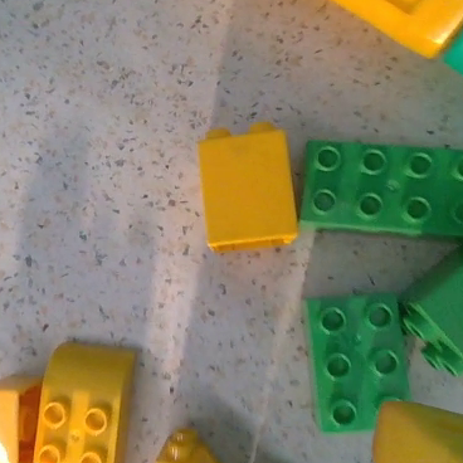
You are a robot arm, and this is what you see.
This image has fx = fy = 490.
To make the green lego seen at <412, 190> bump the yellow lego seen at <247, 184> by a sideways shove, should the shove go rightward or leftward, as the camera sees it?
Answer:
Leftward
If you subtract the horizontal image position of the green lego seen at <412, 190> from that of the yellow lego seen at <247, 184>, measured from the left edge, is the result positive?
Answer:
No
